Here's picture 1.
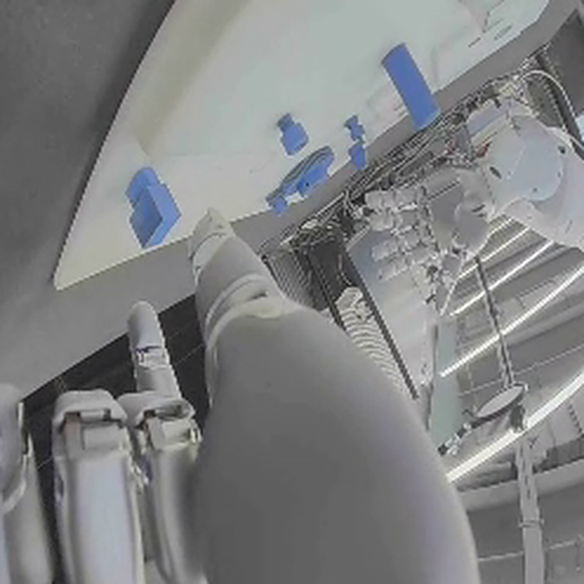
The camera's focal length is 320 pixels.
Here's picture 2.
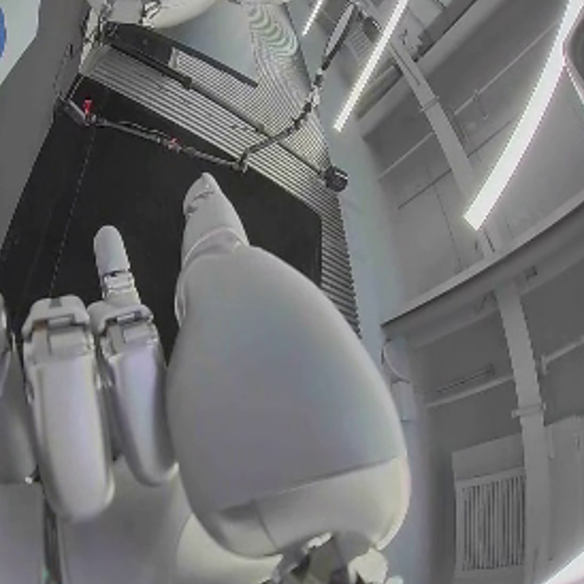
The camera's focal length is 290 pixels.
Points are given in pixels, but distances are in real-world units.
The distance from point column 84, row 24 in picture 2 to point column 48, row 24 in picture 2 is 28.2 cm.
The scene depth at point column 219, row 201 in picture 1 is 25.1 cm.
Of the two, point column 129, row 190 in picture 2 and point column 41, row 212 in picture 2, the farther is point column 129, row 190 in picture 2.
